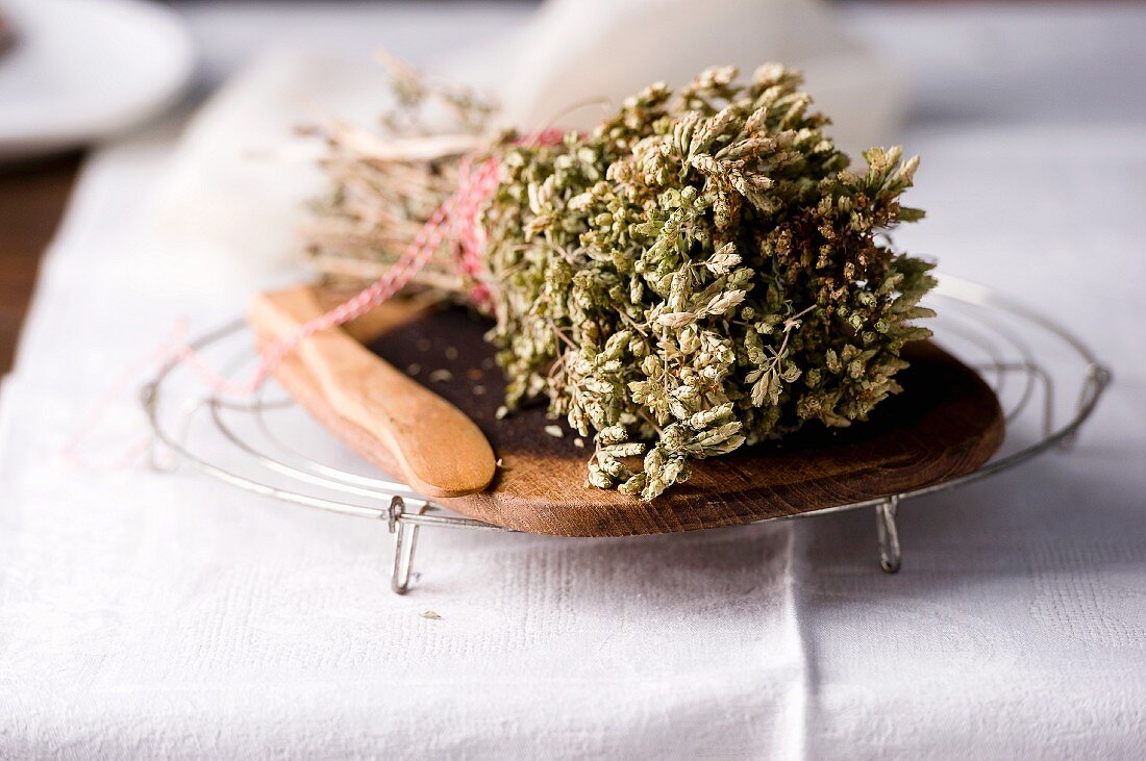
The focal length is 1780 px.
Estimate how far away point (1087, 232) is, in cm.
80.7
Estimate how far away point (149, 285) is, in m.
0.781
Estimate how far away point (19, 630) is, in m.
0.542
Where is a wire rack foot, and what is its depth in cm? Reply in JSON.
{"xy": [889, 535], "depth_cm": 56.5}
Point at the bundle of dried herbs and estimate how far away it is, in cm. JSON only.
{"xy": [697, 275], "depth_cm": 52.4}
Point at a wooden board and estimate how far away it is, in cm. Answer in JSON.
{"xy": [714, 486], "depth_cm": 52.2}
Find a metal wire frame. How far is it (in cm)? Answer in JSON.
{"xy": [416, 509], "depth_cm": 58.5}
